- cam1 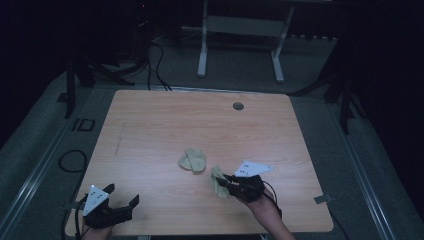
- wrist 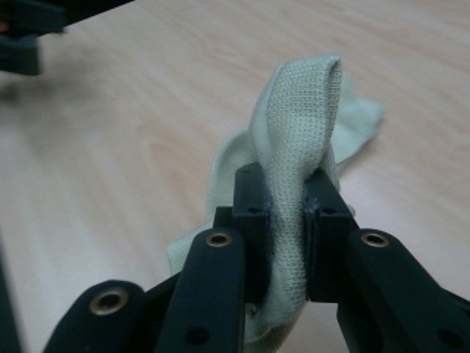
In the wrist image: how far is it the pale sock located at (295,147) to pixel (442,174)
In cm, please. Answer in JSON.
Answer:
{"value_cm": 18.2}
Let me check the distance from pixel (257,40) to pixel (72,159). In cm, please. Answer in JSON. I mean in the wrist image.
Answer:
{"value_cm": 22.6}
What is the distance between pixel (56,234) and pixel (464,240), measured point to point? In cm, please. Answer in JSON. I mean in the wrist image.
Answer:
{"value_cm": 26.5}
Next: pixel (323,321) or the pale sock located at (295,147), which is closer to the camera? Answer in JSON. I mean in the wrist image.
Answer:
{"value": "pale sock located at (295,147)"}
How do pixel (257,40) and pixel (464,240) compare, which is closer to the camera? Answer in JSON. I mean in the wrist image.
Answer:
{"value": "pixel (464,240)"}
